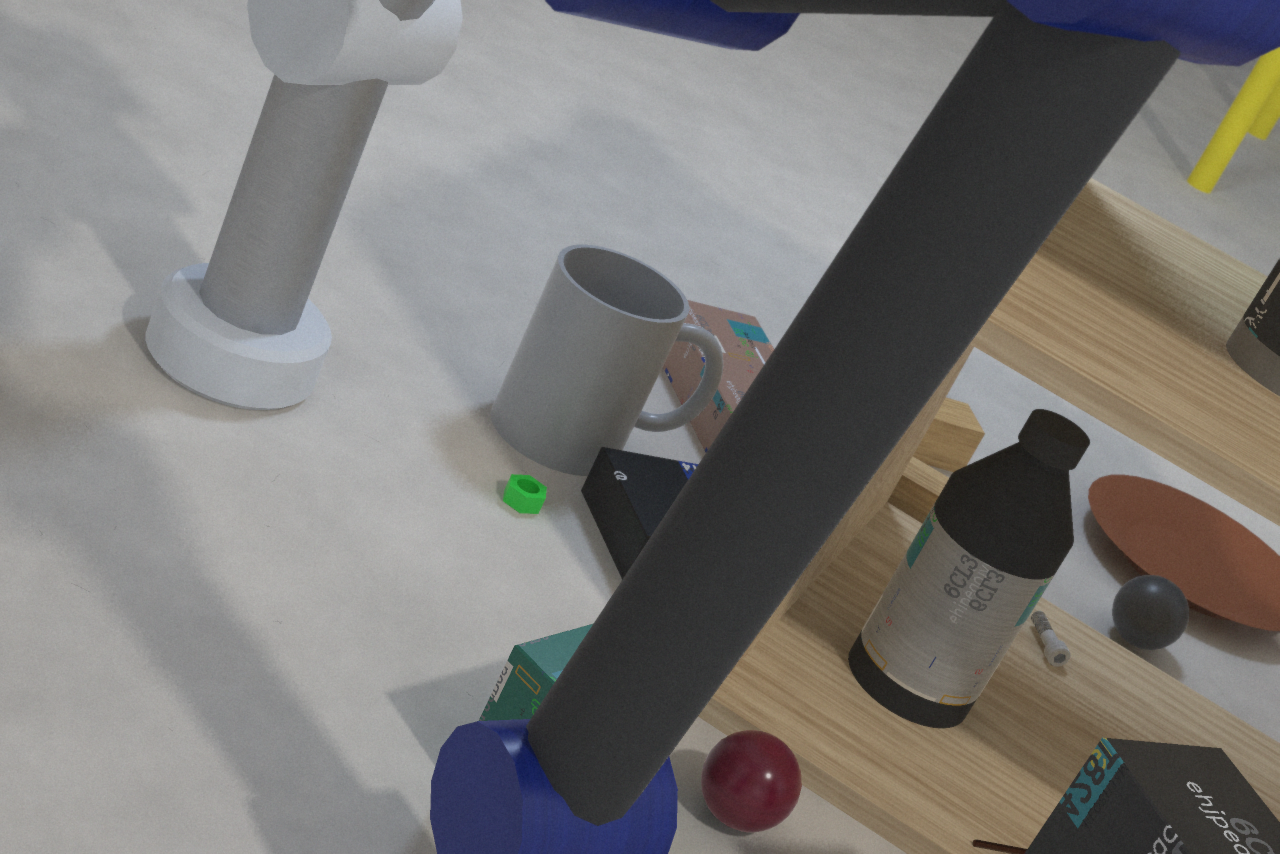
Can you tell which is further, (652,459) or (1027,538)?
(652,459)

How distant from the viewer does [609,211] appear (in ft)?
4.489

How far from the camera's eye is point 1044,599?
111.2 cm

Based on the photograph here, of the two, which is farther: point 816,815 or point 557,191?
point 557,191

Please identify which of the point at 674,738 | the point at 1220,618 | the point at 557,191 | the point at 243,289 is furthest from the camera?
the point at 557,191

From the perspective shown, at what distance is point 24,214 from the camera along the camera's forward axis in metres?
1.038

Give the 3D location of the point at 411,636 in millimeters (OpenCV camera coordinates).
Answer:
(-100, 92, 865)

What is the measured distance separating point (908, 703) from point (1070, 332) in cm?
21.7

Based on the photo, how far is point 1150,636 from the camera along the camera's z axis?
1.115 m

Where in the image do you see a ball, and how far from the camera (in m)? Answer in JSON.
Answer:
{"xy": [751, 781], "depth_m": 0.818}

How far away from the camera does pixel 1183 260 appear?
3.198ft

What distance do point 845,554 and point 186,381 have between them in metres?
0.358

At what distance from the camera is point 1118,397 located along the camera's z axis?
0.780m

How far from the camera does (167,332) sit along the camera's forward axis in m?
0.954

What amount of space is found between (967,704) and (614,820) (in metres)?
0.358

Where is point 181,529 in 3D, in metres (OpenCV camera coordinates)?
(-0.200, 0.045, 0.863)

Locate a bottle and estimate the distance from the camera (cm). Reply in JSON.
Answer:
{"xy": [972, 576], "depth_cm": 91.0}

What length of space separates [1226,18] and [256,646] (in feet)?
1.631

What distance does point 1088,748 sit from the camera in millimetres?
994
